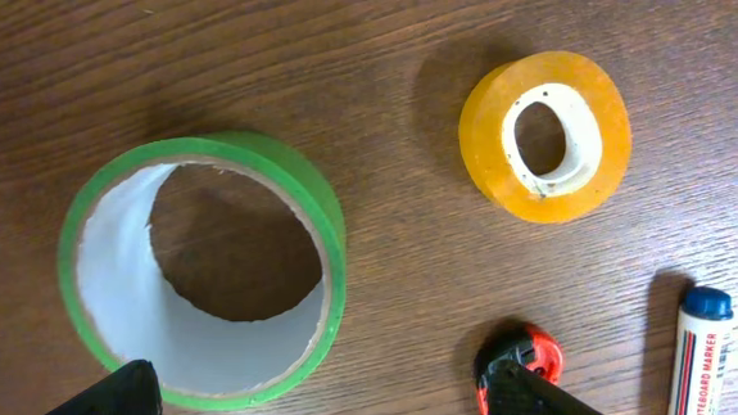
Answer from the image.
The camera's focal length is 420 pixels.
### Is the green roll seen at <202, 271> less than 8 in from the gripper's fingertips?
Yes.

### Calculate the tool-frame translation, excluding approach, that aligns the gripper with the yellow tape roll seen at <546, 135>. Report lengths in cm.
The in-plane displacement from the gripper axis to the yellow tape roll seen at <546, 135> amounts to 8.3 cm to the right and 3.6 cm up.

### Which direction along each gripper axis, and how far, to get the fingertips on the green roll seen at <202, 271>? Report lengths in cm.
The hand-frame displacement from the fingertips to the green roll seen at <202, 271> is 5.4 cm to the left, 2.2 cm down and 8.3 cm forward.

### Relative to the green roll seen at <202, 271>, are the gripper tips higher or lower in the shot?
The gripper tips are lower in the shot.

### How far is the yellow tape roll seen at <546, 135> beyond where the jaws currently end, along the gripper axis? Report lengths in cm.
Around 8.7 cm to go.

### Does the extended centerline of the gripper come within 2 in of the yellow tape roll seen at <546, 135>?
No.

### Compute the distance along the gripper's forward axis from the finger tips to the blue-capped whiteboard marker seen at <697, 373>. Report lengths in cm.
5.4 cm along the approach axis.

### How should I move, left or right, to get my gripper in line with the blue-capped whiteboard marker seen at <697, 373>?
Pretty sure it's right.

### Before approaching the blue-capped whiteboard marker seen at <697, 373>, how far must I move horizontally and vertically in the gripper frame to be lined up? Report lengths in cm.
Move 15.0 cm to the right and 5.2 cm down.

